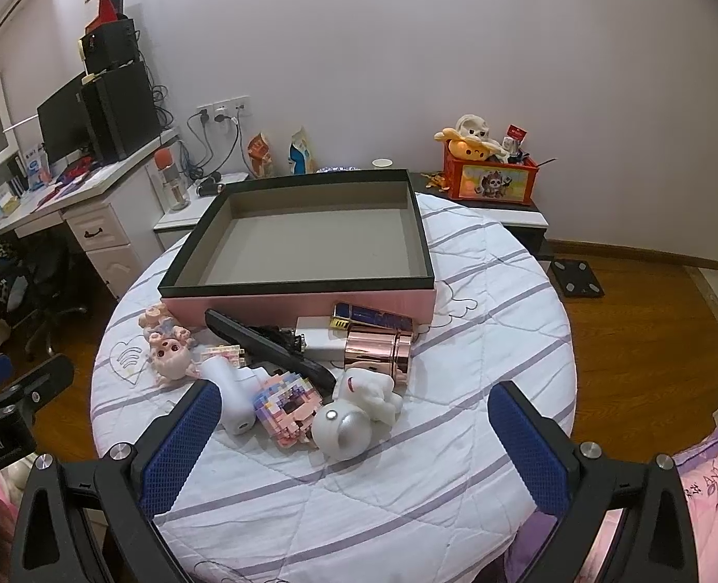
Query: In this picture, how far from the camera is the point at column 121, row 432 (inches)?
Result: The camera is 9.0 inches from the point at column 121, row 432.
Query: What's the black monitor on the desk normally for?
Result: It displays the picture output from a computer.
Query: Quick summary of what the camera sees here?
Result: A robot gripper faces a round table with a white striped cover, holding a large box and a cluster of toys and small items, with a desk and computer gear behind on the left.
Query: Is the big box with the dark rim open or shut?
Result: open, no lid on
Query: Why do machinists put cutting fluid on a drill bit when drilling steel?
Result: It cools and lubricates the cut so the bit stays sharp longer.
